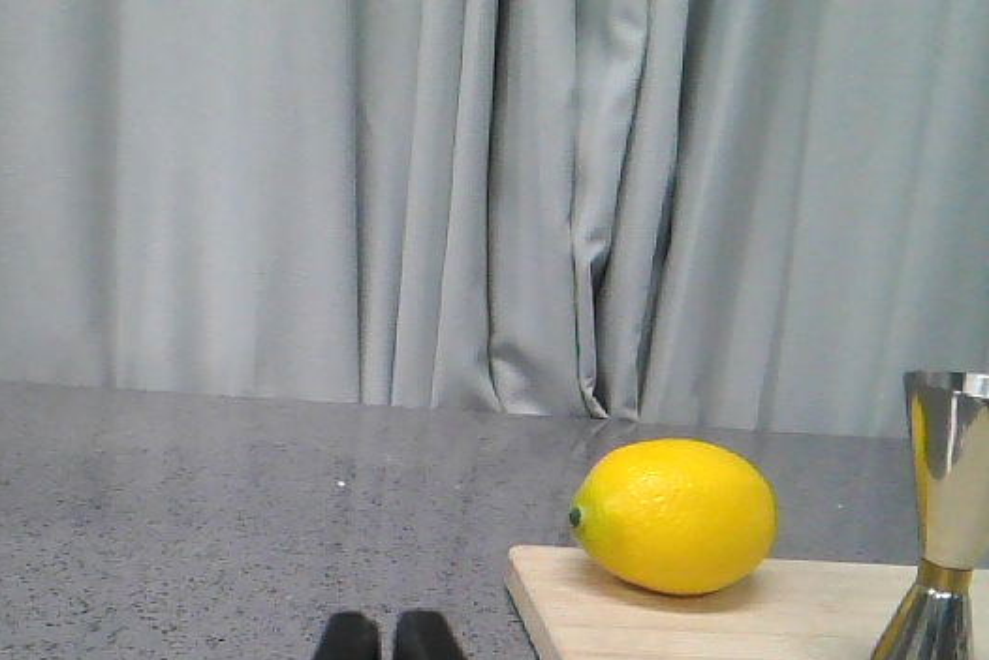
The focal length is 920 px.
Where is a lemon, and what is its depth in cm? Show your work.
Position in the image: (674, 516)
Edge pixels: (582, 483), (772, 546)
Apparent span = √((772 - 582)² + (546 - 483)²) = 200 px
Real span ≈ 8.2 cm
Distance = focal length · real span / apparent span = 920 · 8.2 / 200 = 37.7 cm
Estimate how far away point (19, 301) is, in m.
0.72
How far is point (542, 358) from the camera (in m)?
0.75
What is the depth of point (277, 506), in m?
0.52
